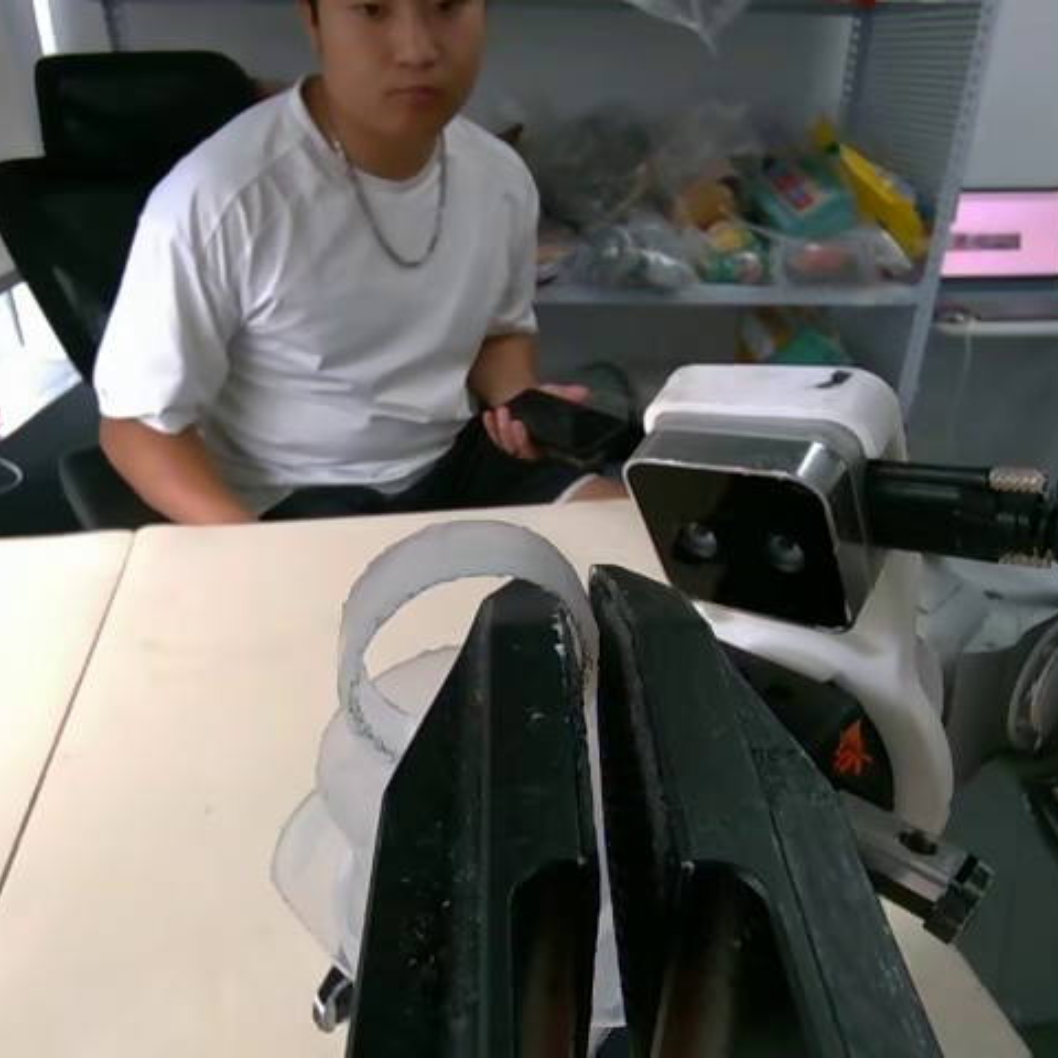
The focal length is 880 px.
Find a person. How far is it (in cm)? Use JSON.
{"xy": [336, 265], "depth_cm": 87.1}
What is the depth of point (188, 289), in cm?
82.4
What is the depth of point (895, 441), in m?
0.15
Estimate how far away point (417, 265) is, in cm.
91.2
